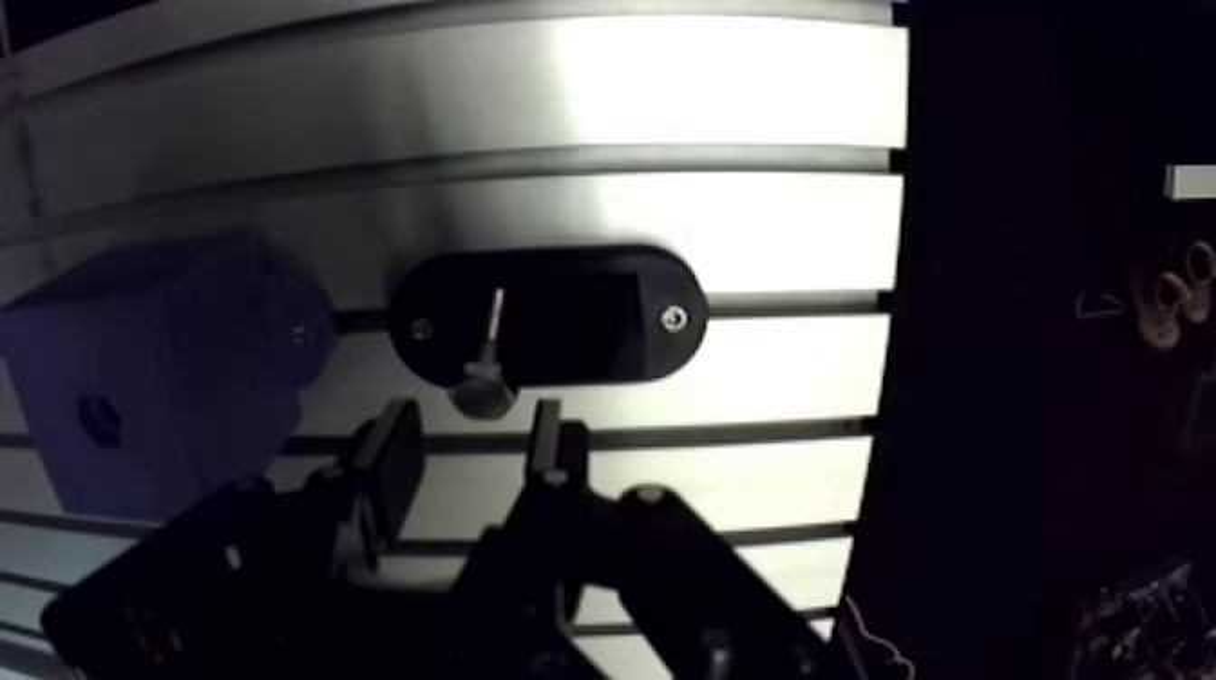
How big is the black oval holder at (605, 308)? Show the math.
True size ≈ 10.4 cm
Edge pixels: (388, 324), (708, 311)
Size in pixels = sqrt((708 - 388)^2 + (324 - 311)^2) = 320 px
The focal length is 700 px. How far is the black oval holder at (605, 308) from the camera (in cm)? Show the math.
Depth = focal length * true size / size in pixels = 700 * 10.4 / 320 = 22.8 cm
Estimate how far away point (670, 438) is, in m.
0.254
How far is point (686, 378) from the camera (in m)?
0.240
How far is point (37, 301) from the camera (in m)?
0.160
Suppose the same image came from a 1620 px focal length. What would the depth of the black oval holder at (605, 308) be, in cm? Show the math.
Depth = focal length * true size / size in pixels = 1620 * 10.4 / 320 = 52.6 cm
